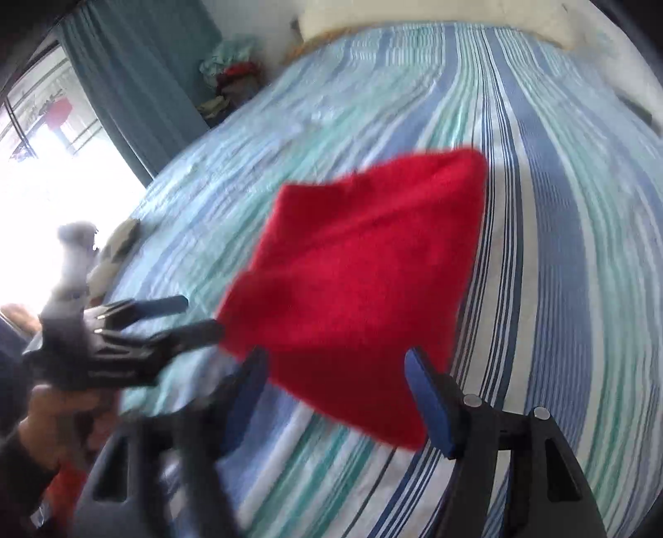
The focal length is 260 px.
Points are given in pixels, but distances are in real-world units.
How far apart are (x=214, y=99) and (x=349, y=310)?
87.29 inches

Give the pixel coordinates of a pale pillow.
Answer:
(435,18)

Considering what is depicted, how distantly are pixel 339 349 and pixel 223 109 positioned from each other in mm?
2186

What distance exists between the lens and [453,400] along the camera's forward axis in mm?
75

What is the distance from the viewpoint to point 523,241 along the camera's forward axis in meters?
0.16

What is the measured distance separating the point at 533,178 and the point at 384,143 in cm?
20.9

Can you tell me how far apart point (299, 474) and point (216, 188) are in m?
0.49

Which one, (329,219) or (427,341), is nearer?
(427,341)

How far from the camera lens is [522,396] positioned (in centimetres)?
10.9

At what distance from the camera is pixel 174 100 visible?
115.4cm

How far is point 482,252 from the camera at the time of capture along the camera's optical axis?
0.17m

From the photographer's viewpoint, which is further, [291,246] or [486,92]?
[486,92]

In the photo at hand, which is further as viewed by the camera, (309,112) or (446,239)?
(309,112)

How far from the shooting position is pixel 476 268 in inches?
6.52

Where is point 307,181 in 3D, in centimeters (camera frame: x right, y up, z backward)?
(-3.6, 13.8, -31.9)

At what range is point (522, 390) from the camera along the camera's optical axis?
0.363 feet

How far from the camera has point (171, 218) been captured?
458 mm

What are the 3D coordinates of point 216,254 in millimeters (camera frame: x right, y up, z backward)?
(-150, 40, -298)
